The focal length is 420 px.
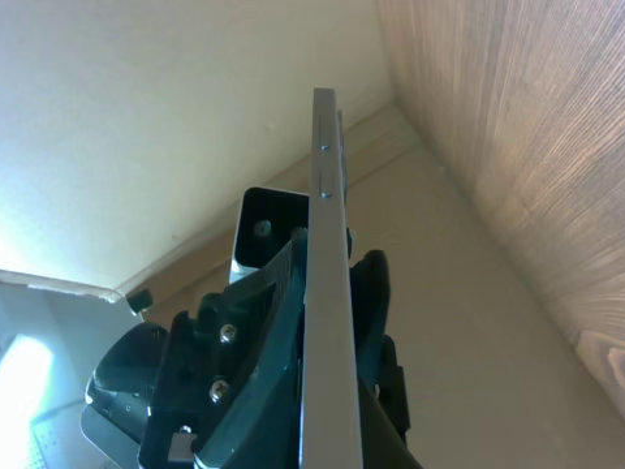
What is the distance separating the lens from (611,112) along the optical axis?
0.956 ft

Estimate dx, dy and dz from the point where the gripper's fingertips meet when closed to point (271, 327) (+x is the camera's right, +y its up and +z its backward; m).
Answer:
(-0.013, 0.010, -0.016)

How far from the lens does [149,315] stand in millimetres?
1021

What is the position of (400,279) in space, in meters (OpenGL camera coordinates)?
(0.166, -0.084, -0.791)

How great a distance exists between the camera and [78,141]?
0.575 m

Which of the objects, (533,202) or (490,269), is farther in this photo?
(490,269)

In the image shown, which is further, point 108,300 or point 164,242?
point 108,300

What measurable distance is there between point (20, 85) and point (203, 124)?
0.249 metres

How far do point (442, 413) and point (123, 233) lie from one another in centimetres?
67.6

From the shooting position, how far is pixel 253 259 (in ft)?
0.670

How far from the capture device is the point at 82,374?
202.1 centimetres

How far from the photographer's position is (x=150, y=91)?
0.561m

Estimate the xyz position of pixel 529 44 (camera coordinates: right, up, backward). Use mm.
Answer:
(177, 154, -336)

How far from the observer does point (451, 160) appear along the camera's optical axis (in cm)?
74.7

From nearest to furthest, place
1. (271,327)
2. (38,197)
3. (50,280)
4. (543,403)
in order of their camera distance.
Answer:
(271,327) → (38,197) → (543,403) → (50,280)

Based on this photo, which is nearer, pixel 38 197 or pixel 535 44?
pixel 535 44

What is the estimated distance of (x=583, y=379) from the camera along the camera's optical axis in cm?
69.0

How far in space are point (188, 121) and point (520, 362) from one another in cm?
67.7

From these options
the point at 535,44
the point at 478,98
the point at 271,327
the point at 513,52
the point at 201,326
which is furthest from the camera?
the point at 478,98

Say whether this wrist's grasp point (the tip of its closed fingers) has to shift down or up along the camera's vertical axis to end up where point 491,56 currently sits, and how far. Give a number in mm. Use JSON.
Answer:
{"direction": "up", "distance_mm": 209}

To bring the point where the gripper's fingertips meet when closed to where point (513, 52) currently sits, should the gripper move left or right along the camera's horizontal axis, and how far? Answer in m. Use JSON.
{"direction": "right", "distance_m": 0.175}

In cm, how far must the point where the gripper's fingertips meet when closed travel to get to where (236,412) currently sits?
4.0

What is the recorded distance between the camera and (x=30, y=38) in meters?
0.430

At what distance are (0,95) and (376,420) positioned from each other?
0.562 metres

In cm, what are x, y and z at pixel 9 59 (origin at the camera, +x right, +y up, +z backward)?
(-31.1, 18.0, -43.9)

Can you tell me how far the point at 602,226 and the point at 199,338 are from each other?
39.3cm

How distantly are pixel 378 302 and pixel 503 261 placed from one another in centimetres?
72.1
